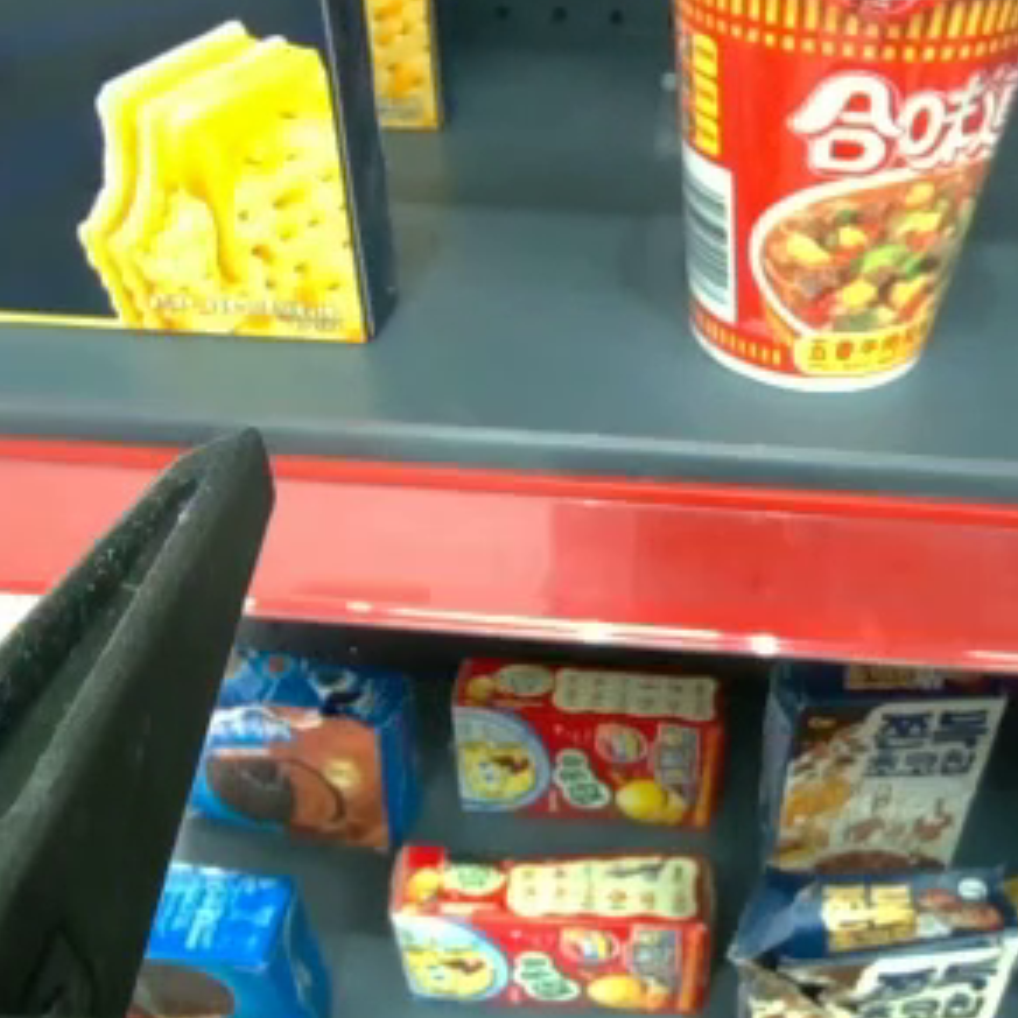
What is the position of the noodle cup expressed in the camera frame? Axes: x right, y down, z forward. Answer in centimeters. (4.6, -10.4, 21.9)
